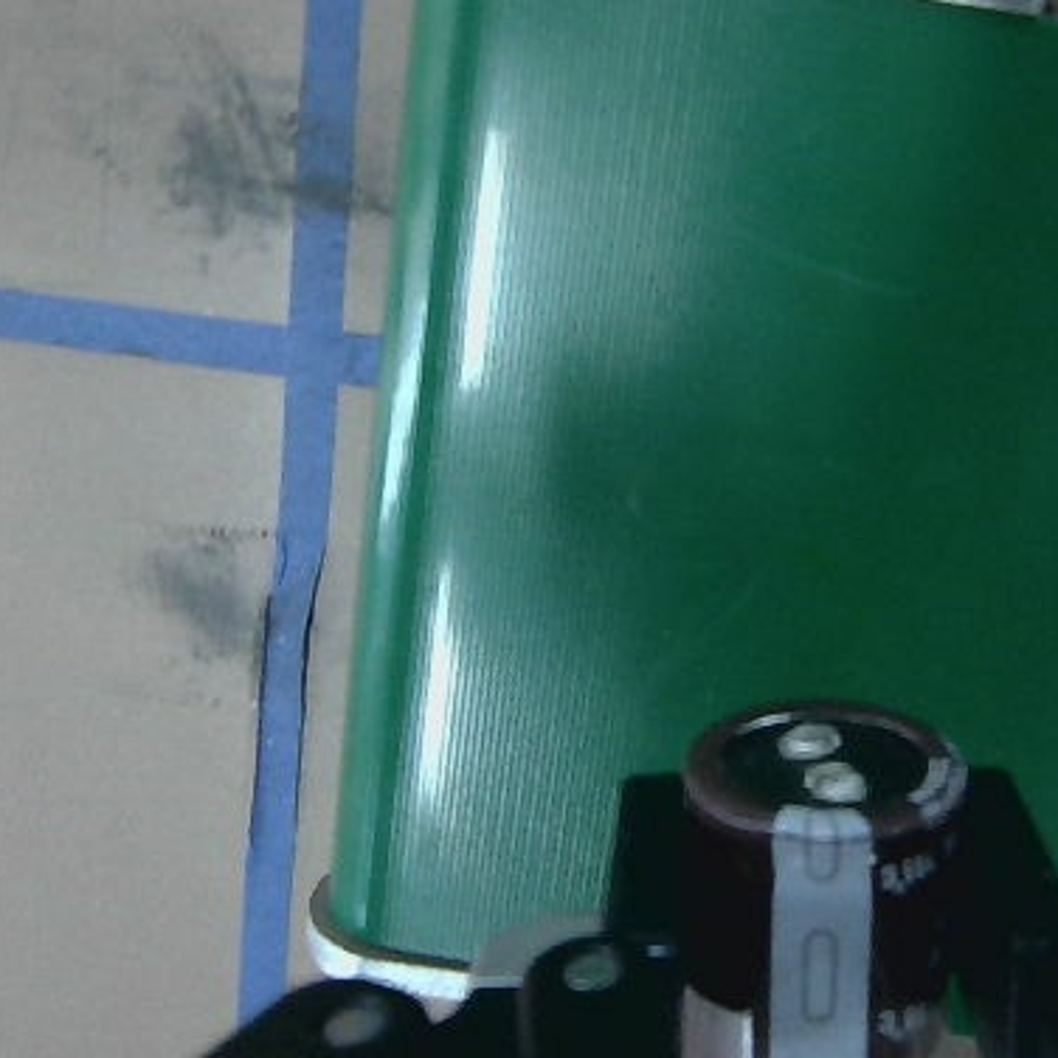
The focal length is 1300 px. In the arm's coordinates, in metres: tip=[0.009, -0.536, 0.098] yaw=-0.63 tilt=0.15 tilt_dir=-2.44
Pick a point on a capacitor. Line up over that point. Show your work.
Capacitor: at (820, 803)
Spot straight below the gripper: (803, 726)
Offset right in the image ~ 0.000 m
Offset up in the image ~ 0.024 m (as if seen from straight overhead; perspective puts the point's pixel below the landing spot)
Image right, in the arm's axes = (cos(yaw), sin(yaw)) = (cos(-0.63), sin(-0.63)) = (0.808, -0.589)
Image up, in the arm's axes = (-sin(yaw), cos(yaw)) = (0.589, 0.808)
Move = offset right * image right + offset up * image up = 0.000 * (0.808, -0.589) + 0.024 * (0.589, 0.808) = (0.014, 0.019) m
Goal = tip + move = (0.009, -0.536) + (0.014, 0.019) = (0.023, -0.517) m
Distance to move = sqrt(0.014**2 + 0.019**2) = 0.024 m
Lined up to begin with (within 0.02 m)? 0.024 >= 0.02, so no
